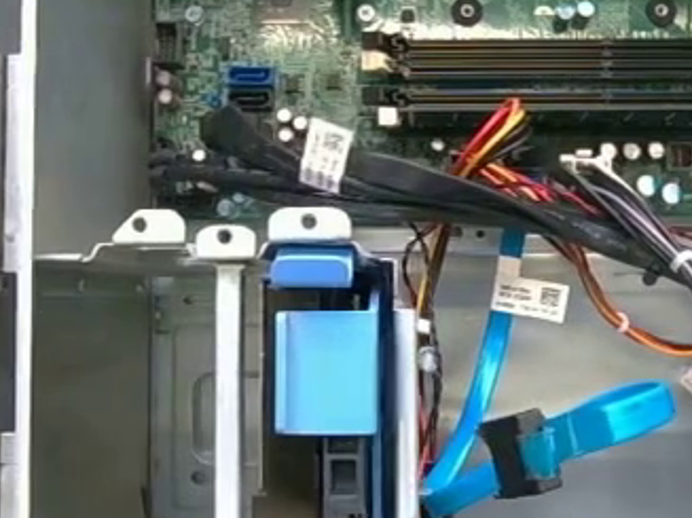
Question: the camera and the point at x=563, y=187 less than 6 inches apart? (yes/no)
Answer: No.

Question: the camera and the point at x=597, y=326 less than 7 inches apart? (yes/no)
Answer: No.

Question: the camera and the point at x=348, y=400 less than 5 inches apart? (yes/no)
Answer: No.

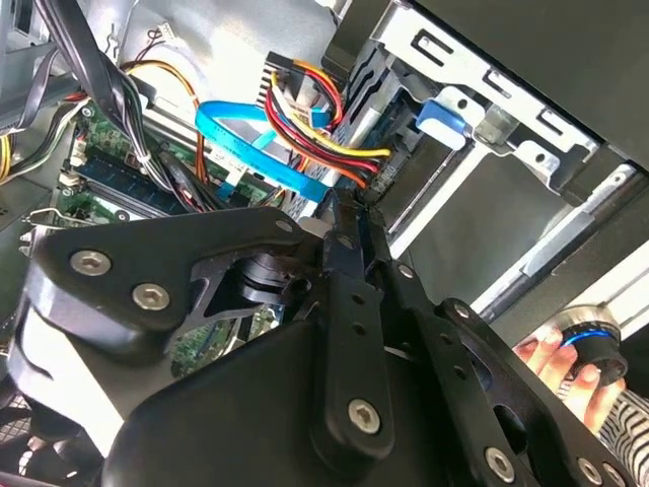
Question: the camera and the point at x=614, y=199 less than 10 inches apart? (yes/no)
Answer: Yes.

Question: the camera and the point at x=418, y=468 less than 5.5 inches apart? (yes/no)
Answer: Yes.

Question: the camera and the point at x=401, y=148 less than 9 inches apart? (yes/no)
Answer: Yes.

